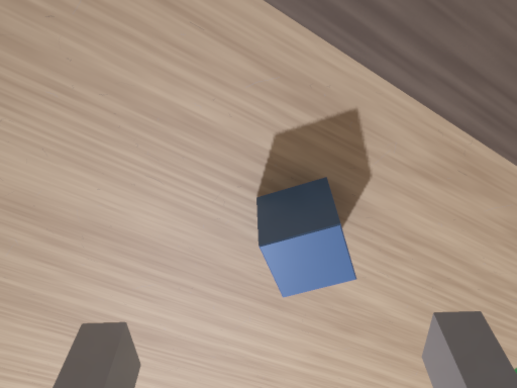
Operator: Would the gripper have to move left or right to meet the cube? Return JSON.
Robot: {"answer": "right"}
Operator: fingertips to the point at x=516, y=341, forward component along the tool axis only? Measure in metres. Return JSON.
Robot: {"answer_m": 0.130}
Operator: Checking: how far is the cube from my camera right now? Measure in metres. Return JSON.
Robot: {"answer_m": 0.199}
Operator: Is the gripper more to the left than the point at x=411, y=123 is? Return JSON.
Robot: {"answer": true}
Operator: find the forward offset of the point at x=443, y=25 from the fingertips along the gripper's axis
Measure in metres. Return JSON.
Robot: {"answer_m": 0.113}
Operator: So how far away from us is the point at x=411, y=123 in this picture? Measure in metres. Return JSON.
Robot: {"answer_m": 0.210}
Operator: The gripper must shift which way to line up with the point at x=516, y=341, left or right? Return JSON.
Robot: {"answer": "right"}
